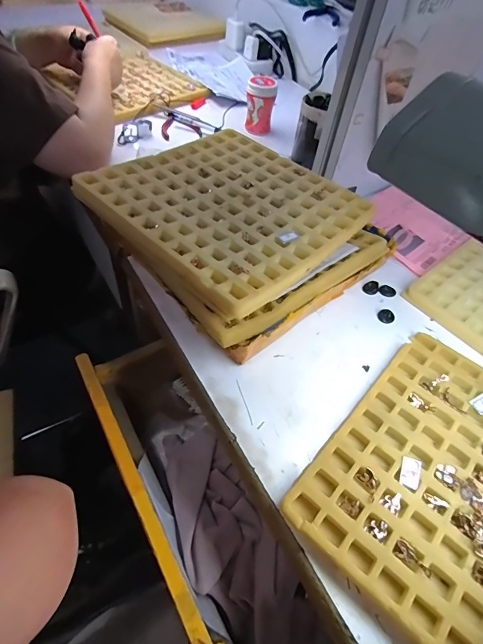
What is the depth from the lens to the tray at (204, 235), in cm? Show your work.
Edges: (80, 174), (255, 311)
Real span across the line of sight ≈ 26.0 cm
Span in the image = sqrt((255 - 80)^2 + (311 - 174)^2) = 222 px
Focal length ≈ 370 px
Distance = focal length * real span / span in the image = 370 * 26.0 / 222 = 43.3 cm
